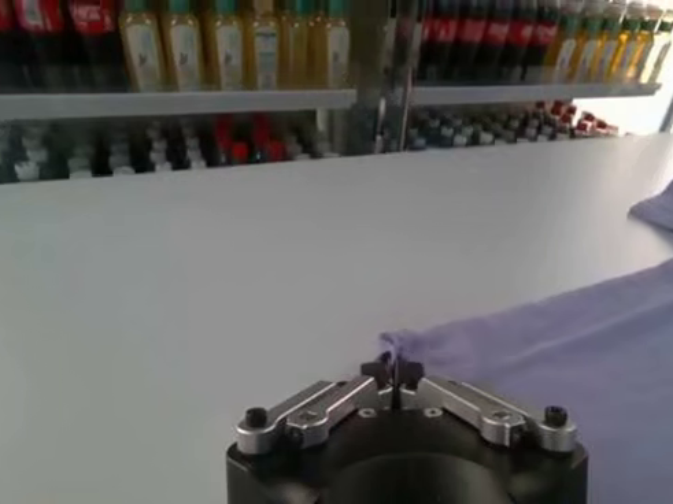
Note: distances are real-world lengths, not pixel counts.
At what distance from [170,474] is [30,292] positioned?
0.506ft

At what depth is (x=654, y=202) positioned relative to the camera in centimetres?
42.8

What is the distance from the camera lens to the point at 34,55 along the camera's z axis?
0.783m

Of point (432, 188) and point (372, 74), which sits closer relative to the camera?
point (432, 188)

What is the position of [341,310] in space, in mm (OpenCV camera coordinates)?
(4, 35, 275)

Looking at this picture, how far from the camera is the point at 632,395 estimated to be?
0.743 ft

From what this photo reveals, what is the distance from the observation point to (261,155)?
1.001m

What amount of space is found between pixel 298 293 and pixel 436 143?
100.5 cm

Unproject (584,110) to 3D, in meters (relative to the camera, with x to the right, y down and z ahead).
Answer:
(0.903, -0.515, 1.591)

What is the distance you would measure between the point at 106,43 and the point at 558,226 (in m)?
0.794

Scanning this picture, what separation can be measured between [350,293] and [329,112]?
42.58 inches

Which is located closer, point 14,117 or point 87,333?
point 87,333

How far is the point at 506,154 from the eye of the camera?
508mm

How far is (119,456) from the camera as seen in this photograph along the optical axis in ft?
0.629

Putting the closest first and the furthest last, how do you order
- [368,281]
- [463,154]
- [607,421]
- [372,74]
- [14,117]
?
[607,421]
[368,281]
[463,154]
[14,117]
[372,74]

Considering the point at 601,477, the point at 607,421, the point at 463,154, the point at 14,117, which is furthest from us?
the point at 14,117

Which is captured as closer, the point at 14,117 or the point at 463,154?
the point at 463,154

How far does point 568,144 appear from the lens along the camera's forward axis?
0.558m

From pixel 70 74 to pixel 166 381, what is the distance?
30.90 inches

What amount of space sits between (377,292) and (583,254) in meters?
0.179

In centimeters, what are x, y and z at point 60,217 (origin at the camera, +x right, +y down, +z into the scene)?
(-19.9, -2.5, 33.9)

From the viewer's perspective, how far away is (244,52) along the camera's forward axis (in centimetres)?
88.5

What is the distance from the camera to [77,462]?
0.189 metres
